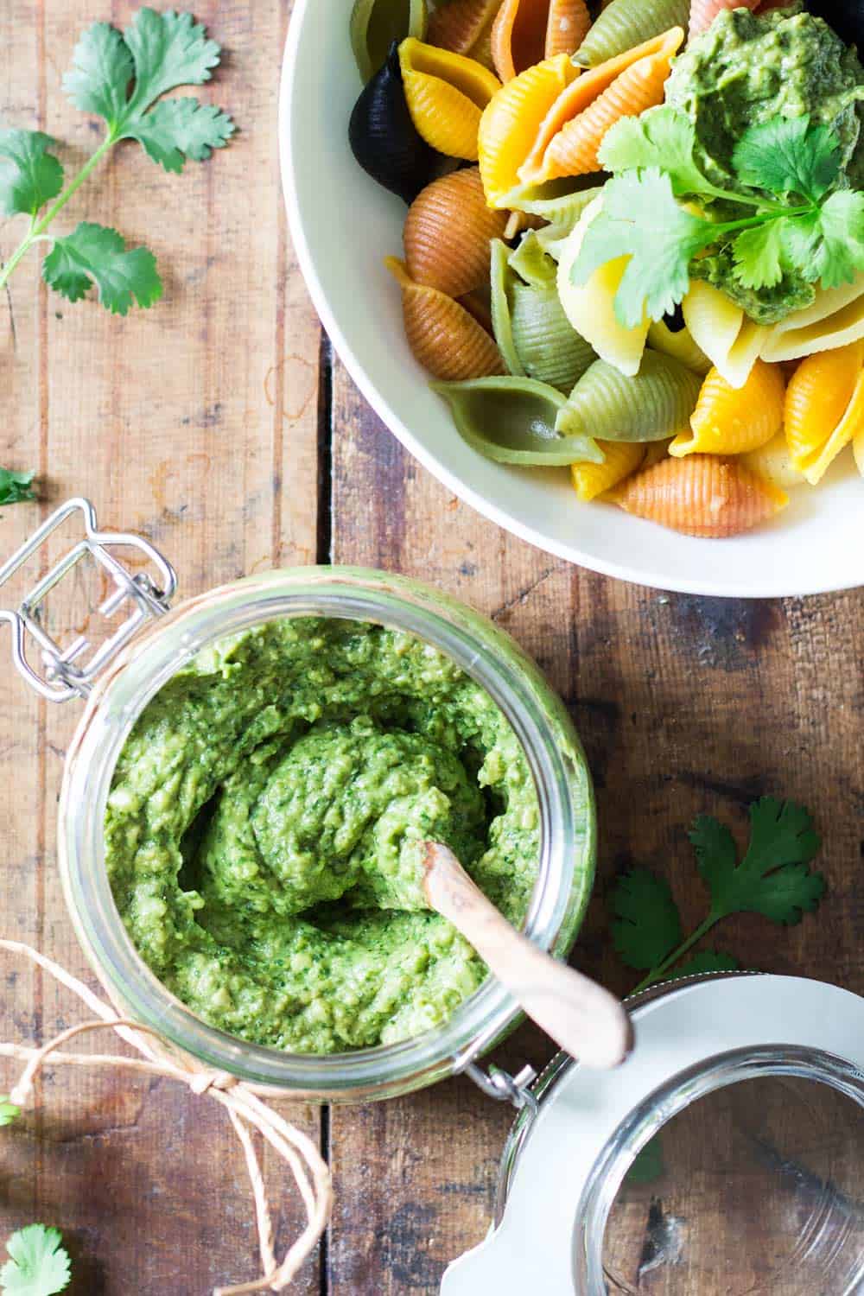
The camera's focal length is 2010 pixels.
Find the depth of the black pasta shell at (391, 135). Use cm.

Estimated at 38.8 centimetres.

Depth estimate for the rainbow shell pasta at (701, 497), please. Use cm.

Close to 38.5 centimetres.

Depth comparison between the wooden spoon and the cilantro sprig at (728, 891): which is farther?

It would be the cilantro sprig.

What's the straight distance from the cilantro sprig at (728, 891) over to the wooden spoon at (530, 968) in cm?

Around 8.4 centimetres.

